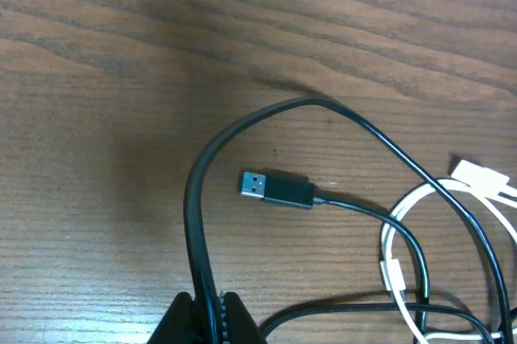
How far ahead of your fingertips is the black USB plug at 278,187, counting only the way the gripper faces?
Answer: 3.8 in
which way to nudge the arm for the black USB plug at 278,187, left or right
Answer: right
